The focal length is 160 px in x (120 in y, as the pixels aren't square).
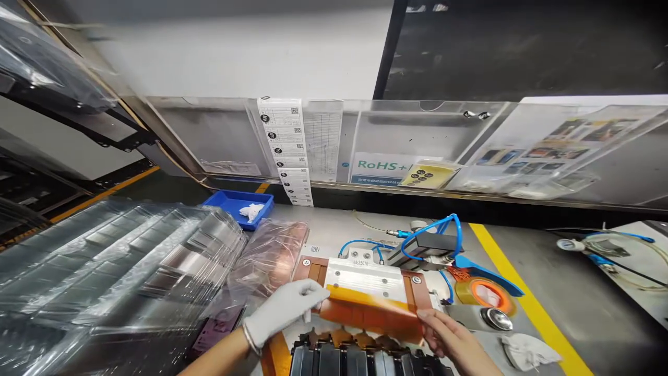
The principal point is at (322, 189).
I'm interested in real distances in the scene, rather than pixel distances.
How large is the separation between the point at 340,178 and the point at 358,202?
1236 mm

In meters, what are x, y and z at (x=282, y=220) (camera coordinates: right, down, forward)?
(-0.147, 0.152, 0.602)

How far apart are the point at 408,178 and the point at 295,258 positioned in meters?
0.437

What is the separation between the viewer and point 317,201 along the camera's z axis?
1861mm

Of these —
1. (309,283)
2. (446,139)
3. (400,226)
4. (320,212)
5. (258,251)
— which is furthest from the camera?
(320,212)

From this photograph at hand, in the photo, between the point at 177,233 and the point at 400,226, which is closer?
the point at 177,233

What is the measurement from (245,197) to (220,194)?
0.109 m

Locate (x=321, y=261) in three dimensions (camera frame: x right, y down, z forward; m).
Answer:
(-0.003, 0.245, 0.420)

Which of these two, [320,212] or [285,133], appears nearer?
[285,133]

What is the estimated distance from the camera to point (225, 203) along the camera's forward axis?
0.668 m

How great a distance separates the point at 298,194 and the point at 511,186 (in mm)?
622

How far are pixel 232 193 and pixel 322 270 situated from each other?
1.736 feet

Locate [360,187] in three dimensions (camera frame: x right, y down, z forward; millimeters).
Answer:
(119, -7, 515)

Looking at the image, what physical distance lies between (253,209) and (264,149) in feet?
0.930

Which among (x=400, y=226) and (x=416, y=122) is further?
(x=400, y=226)

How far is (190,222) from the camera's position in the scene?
1.397ft

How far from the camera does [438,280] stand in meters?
0.487

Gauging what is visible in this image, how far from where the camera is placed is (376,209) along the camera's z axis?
1.648 meters

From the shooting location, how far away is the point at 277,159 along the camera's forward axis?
0.459 m

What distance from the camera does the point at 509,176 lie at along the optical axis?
39.3cm

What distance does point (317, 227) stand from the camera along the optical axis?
1.987 feet

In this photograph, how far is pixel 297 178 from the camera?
525 mm

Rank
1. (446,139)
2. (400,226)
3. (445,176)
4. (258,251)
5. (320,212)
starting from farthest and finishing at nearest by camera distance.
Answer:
(320,212) > (400,226) > (258,251) > (445,176) > (446,139)
